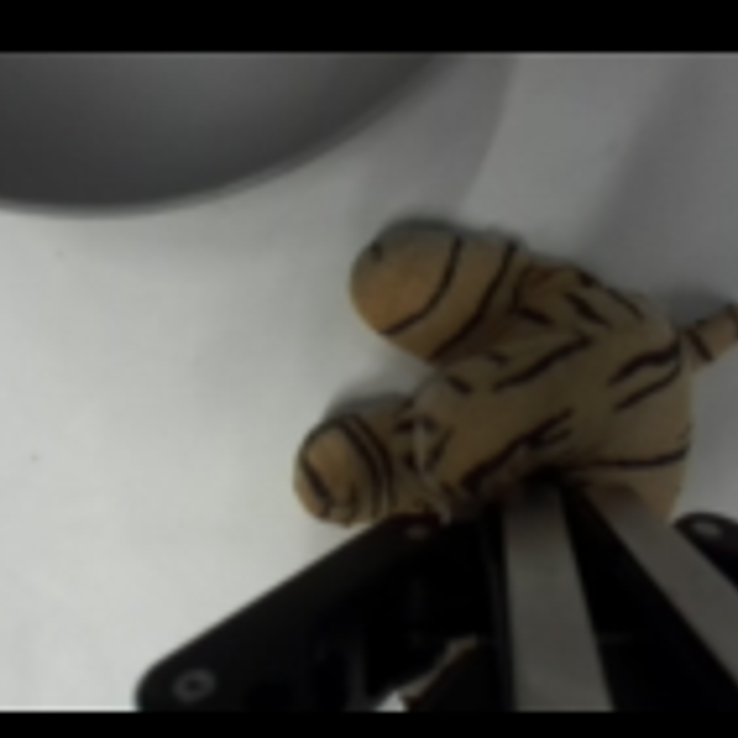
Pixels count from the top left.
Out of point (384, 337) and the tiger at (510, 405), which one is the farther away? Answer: Point (384, 337) is further.
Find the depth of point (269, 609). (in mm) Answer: 92 millimeters.
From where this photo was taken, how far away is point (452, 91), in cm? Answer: Depth: 16 centimeters.
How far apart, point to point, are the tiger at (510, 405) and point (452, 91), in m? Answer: Just about 0.08 meters.
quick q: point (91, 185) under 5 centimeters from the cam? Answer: no
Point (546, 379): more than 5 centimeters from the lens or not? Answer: yes
